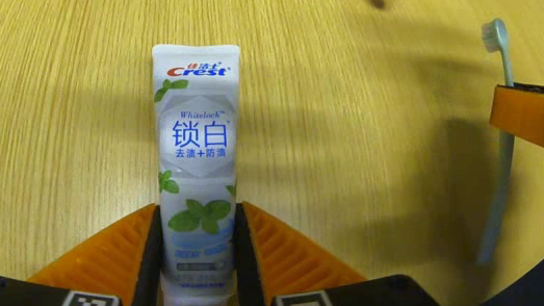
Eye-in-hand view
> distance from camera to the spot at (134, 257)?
about 10.3cm
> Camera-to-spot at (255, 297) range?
about 9.1cm
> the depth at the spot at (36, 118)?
about 13.6cm
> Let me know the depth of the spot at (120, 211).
about 14.0cm
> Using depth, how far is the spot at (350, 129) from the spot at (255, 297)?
about 12.1cm
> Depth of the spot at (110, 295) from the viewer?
about 8.1cm
